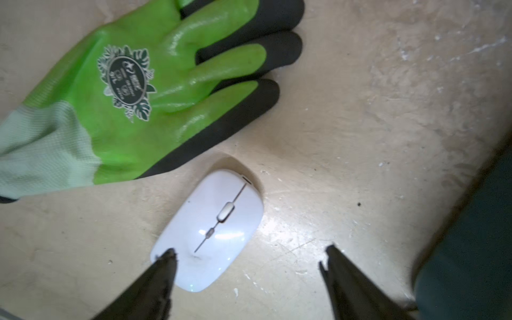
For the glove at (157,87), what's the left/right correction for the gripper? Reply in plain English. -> Something like 2.5in to the left.
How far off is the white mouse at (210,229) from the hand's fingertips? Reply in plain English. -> My estimate: 2.0in.
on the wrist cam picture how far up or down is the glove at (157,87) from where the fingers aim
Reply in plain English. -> 2.9in up in the tool frame.
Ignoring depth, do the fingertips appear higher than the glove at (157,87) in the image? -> No.
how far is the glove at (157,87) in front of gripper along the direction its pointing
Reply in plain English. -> Around 2.4in to go.
